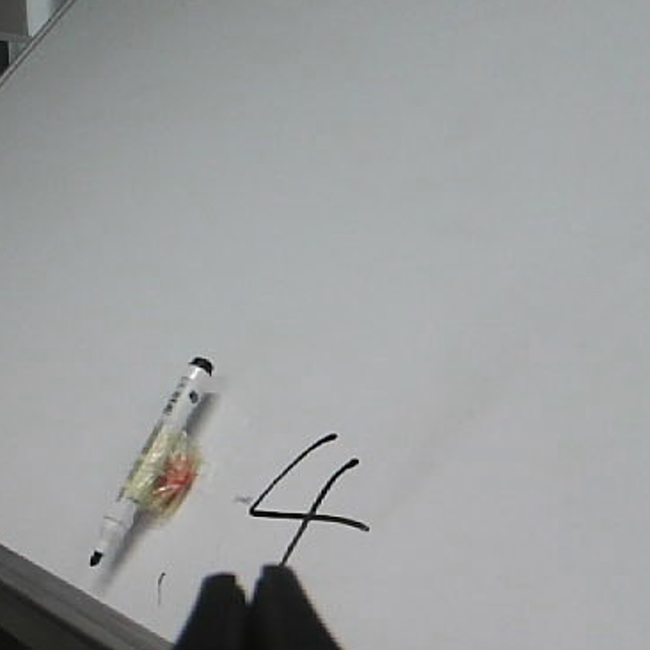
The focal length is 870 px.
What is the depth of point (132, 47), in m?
0.84
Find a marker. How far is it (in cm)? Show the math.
Position in the image: (187, 393)
Edges: (94, 565), (206, 359)
Span in pixels = sqrt((206 - 94)^2 + (565 - 359)^2) = 234 px
True span: about 12.9 cm
Depth = focal length * true span / span in pixels = 870 * 12.9 / 234 = 48.0 cm
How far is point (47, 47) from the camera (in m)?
0.97
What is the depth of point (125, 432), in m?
0.53
